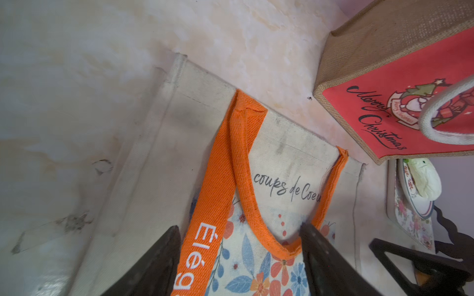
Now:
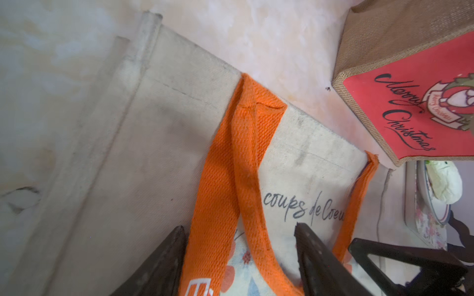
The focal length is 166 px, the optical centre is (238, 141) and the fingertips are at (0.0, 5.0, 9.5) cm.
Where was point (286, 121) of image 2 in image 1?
[268, 121]
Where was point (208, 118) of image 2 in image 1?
[214, 118]
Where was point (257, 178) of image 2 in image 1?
[247, 159]
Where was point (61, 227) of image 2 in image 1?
[127, 182]
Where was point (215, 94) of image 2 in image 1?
[219, 102]
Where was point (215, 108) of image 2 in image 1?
[219, 112]
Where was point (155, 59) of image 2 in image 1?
[182, 81]
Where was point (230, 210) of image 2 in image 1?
[229, 182]
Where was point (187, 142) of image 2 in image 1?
[201, 133]
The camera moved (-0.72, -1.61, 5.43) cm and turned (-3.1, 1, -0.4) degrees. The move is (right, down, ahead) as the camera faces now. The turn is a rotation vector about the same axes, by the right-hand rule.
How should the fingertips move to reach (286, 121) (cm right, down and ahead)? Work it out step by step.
In image 1: (268, 121)
Lens distortion: small
With the camera's turn undone = (268, 121) rotated by (3.1, -1, 0.4) degrees = (265, 112)
Shift in x = 265 - 286 = -21 px
Pixels from centre = 265 - 238 = 27 px
Depth = (focal length * move right - pixels from centre * move ahead) / shift = (166 * (-0.72) - 27 * 5.43) / (-21) = (-119.52 - 146.61) / (-21) = -266.13 / (-21) = 12.7 cm
Right of the camera = (x - centre x) * depth / focal length = (286 - 238) * 12.7 / 166 = 3.7 cm
Down from the camera = (y - centre y) * depth / focal length = (121 - 141) * 12.7 / 166 = -1.5 cm
From the fingertips = (right, down, depth) - fingertips = (3.7, -1.5, 12.7) - (0.0, 5.0, 9.5) = (3.7, -6.5, 3.2) cm
Would the fingertips close on that exact spot? no
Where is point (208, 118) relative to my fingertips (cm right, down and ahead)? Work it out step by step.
In image 1: (214, 118)
Lens distortion: small
With the camera's turn undone = (214, 118) rotated by (3.1, -1, 0.4) degrees = (211, 109)
Shift in y = 109 - 118 = -9 px, too small to triangulate
Estimated depth ~ 10.8 cm
Right of the camera = (x - centre x) * depth / focal length = (208 - 238) * 10.8 / 166 = -2.0 cm
Down from the camera = (y - centre y) * depth / focal length = (118 - 141) * 10.8 / 166 = -1.5 cm
From the fingertips = (right, down, depth) - fingertips = (-2.0, -1.5, 10.8) - (0.0, 5.0, 9.5) = (-2.0, -6.5, 1.3) cm
Would the fingertips close on that exact spot? no
